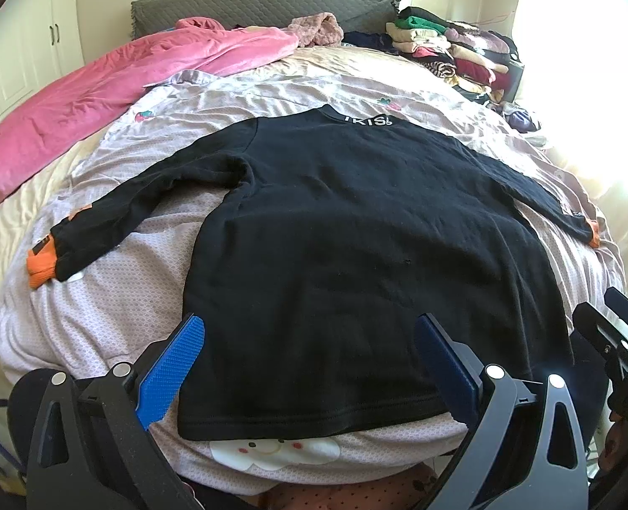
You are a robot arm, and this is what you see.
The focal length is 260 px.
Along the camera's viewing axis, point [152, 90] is 49.9 centimeters out.
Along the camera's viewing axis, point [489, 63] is 110.8 centimeters out.
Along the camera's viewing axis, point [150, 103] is 48.5 centimeters out.
